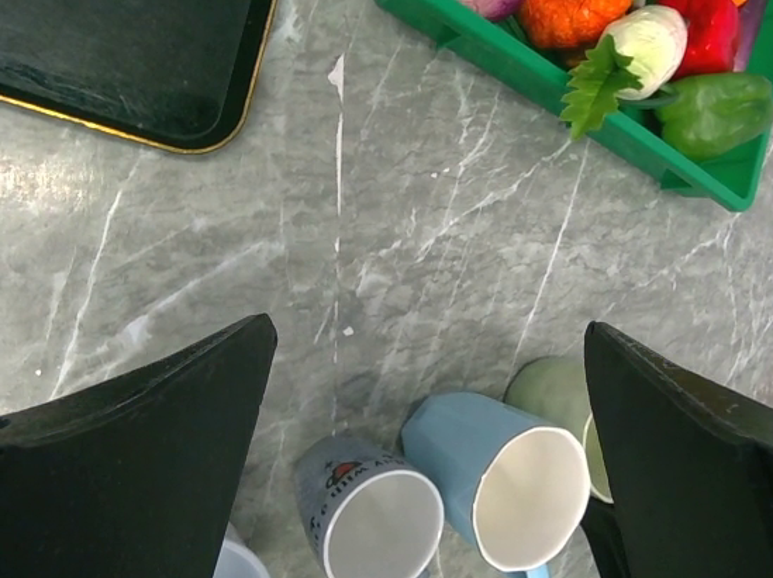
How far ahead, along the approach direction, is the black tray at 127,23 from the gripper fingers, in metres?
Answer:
Around 0.191 metres.
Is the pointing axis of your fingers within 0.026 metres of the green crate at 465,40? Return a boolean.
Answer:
False
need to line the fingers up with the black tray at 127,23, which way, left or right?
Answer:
Left.
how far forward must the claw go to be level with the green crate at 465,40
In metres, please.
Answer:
Around 0.254 metres.
